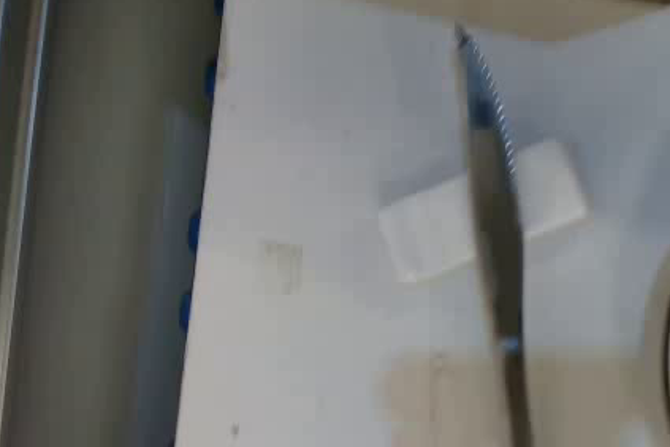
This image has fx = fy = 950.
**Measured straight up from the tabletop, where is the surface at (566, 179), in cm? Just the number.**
1.6

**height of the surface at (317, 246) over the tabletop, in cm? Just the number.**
0.0

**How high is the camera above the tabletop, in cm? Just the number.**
34.3

